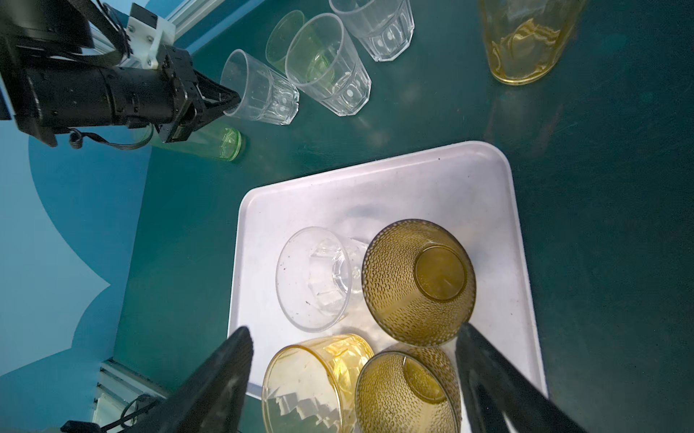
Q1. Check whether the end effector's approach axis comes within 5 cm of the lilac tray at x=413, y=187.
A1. No.

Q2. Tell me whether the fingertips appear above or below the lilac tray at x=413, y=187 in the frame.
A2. Below.

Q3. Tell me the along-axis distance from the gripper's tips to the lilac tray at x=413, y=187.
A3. 19.5 cm.

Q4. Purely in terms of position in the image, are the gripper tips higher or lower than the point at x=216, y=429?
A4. Higher.

